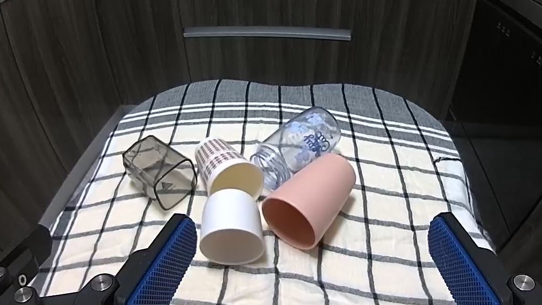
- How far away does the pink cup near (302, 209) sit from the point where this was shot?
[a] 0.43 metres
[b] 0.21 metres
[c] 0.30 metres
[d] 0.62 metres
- c
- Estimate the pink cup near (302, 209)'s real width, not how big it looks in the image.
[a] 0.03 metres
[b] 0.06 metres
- b
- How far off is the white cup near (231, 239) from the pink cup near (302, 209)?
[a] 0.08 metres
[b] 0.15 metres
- a
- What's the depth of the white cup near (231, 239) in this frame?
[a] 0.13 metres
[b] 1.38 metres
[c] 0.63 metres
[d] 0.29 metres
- d
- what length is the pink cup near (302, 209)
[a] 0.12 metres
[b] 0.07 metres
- a
